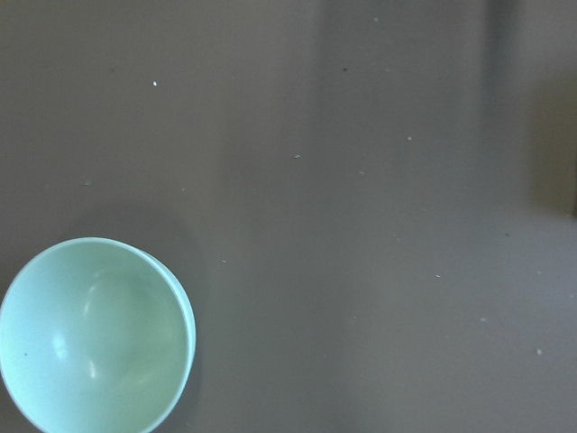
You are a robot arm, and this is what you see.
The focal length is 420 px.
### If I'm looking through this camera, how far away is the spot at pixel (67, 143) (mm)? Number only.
334

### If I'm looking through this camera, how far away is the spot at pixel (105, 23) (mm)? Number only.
333

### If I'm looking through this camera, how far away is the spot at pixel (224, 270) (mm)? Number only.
317

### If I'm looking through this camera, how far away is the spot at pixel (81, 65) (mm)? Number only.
335

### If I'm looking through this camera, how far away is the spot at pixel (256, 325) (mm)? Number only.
312

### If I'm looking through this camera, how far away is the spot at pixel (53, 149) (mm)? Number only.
335

